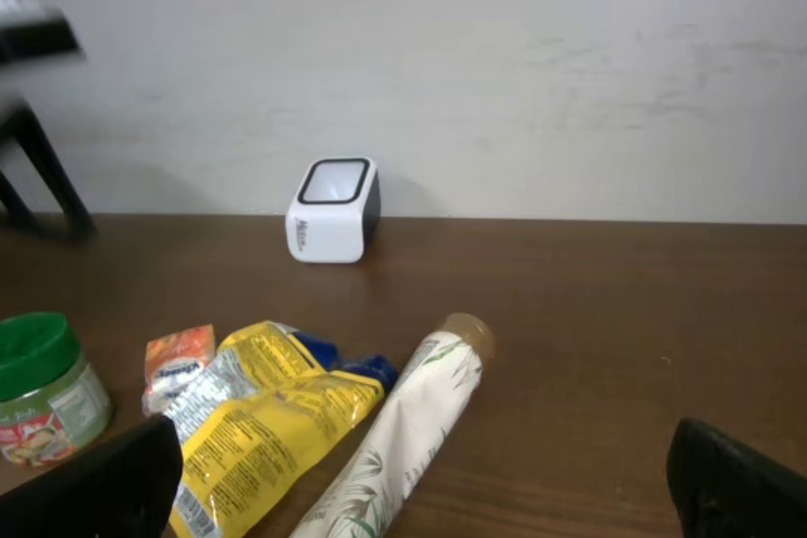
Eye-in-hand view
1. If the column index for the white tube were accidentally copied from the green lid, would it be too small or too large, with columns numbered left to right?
too small
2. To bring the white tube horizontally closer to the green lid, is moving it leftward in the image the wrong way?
no
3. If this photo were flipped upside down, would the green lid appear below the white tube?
yes
